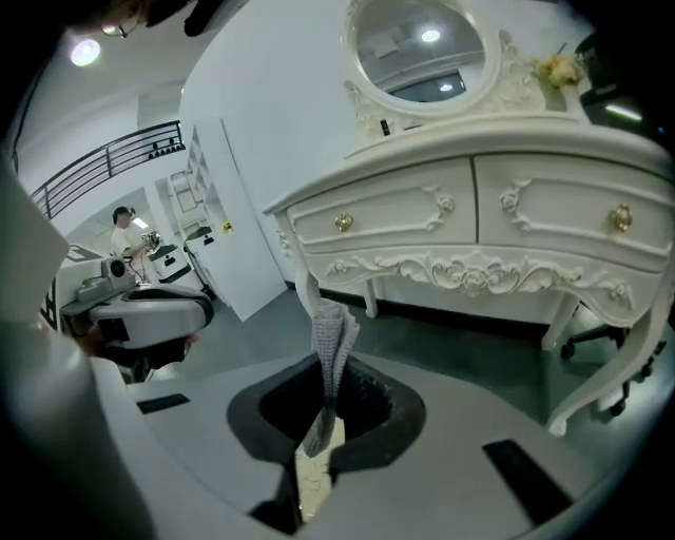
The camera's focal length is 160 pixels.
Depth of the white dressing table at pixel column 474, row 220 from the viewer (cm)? 16.9 cm
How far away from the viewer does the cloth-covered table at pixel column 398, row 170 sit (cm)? cloth-covered table not found
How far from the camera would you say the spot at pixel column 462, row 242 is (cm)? 19.2 cm
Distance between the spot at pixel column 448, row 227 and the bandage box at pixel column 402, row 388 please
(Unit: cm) no bandage box in view
